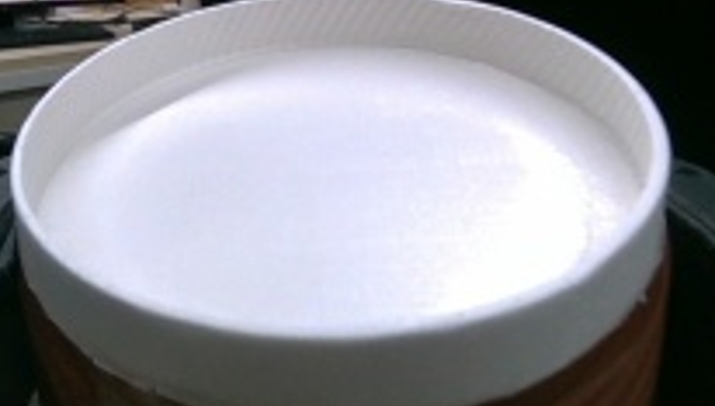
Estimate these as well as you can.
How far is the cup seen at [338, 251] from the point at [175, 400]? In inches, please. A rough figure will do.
around 1 inch
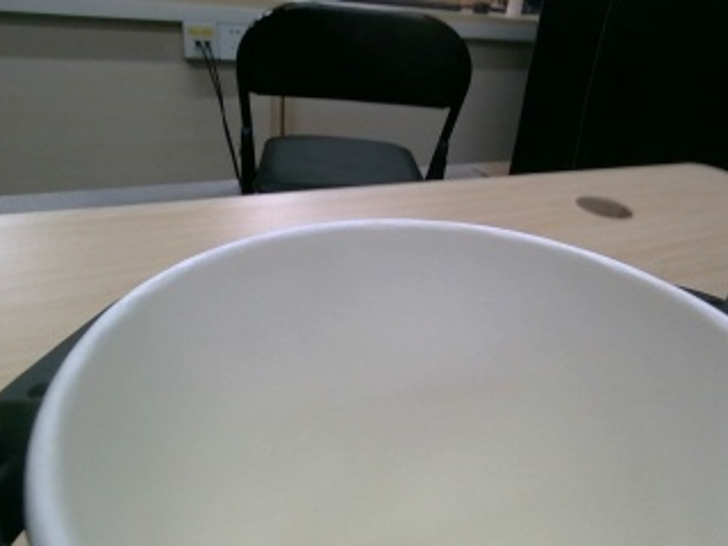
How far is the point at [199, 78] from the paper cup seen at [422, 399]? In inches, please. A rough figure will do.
around 55 inches
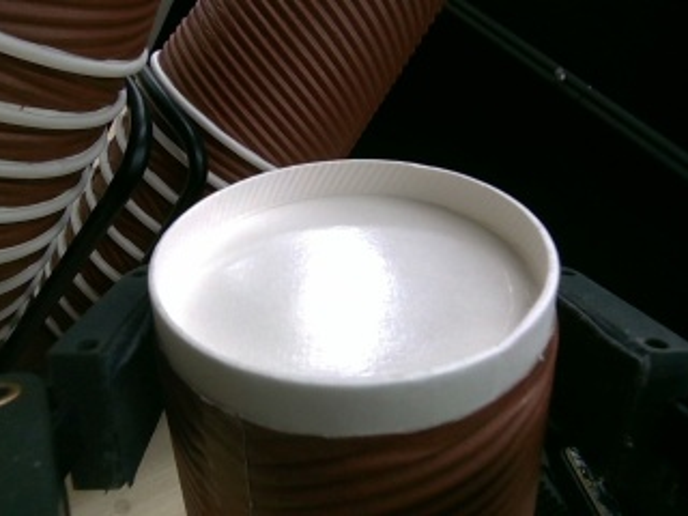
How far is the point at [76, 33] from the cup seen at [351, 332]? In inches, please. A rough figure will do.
around 3 inches
